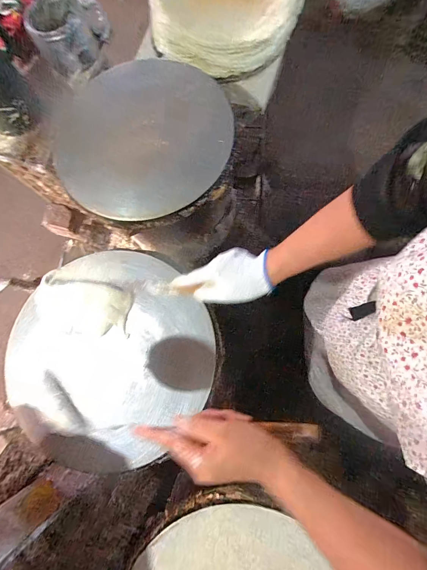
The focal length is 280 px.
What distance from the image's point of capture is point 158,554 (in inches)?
17.41

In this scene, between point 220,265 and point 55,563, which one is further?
point 55,563

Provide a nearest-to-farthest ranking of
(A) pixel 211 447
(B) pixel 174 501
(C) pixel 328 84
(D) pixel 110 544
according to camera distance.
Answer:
(A) pixel 211 447
(B) pixel 174 501
(D) pixel 110 544
(C) pixel 328 84

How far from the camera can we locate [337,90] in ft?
3.037

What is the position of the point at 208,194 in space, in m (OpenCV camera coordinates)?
(-0.011, -0.181, 0.571)

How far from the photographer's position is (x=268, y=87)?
78.9 centimetres

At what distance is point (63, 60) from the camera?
71.6cm

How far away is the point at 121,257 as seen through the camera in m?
0.543

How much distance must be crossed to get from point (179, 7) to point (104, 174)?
0.509 metres

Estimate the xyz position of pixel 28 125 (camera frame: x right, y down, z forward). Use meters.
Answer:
(-0.457, -0.393, 0.704)

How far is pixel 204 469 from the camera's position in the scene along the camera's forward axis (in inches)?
11.84

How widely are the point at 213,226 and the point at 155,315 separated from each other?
387 millimetres

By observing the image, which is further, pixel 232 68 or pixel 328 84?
pixel 328 84

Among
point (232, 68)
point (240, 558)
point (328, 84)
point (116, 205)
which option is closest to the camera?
point (240, 558)

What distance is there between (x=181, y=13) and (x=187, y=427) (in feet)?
3.060

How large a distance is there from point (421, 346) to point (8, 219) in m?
1.698

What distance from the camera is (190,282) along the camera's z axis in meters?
0.495

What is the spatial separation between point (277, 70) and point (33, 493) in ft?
3.816

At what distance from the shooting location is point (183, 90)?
596 millimetres

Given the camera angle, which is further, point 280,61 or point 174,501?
point 280,61

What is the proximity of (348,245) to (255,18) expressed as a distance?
2.173ft

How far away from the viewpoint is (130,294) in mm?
519

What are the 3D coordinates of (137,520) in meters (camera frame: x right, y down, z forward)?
(-0.188, 0.579, 0.703)
